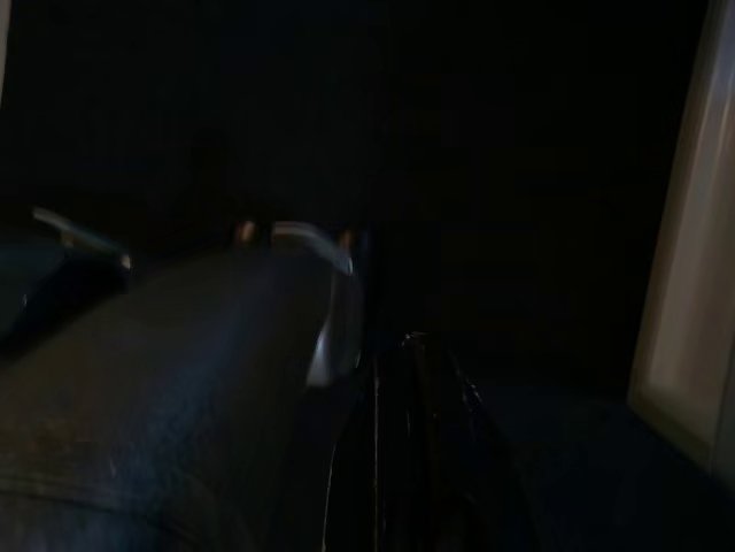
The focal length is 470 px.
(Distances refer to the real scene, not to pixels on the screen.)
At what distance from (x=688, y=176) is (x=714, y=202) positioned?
45 millimetres

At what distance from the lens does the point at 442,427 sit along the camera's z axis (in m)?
0.073

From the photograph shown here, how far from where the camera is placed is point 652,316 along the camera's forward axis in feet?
1.982

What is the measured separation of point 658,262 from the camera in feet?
1.982

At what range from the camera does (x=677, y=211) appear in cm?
59.5

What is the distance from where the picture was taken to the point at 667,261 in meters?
0.600

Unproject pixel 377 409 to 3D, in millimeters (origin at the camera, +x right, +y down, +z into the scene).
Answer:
(2, 23, 76)

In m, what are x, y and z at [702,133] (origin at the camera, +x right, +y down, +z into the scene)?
(0.411, -0.164, 0.568)

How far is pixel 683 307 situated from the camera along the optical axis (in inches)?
23.09

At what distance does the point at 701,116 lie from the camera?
0.571 metres

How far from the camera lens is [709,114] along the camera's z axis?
0.556 meters

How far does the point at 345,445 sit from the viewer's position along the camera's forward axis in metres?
0.072

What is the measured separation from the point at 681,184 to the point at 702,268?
110mm

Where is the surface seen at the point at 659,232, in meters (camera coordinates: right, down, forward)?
(0.384, -0.046, 0.608)
